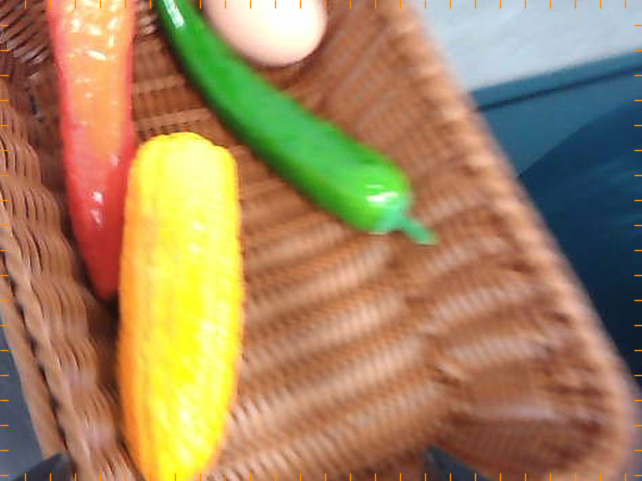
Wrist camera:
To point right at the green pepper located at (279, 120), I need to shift 0.5 in to the right and 2.2 in up.
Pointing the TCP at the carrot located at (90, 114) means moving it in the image up.
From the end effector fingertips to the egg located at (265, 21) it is 8.9 in.
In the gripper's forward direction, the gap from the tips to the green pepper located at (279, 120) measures 7.2 in.
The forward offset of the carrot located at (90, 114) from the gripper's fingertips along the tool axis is 6.1 in.
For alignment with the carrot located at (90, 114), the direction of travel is left.
